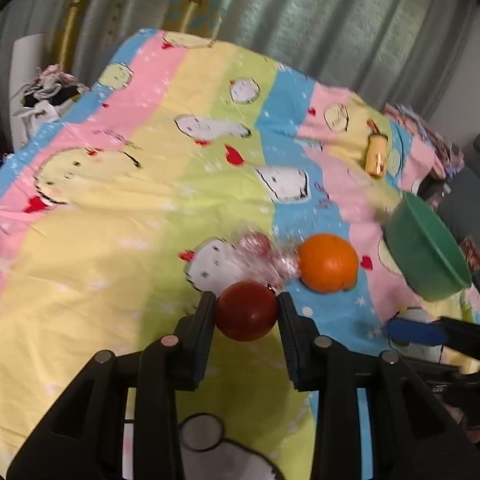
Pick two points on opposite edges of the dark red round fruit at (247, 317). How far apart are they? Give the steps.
True size ≈ 3.2 cm
Edges: (247, 280), (247, 342)
Apparent size = 342 - 280 = 62 px
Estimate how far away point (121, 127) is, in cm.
31.2
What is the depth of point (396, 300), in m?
0.247
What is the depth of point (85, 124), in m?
0.281
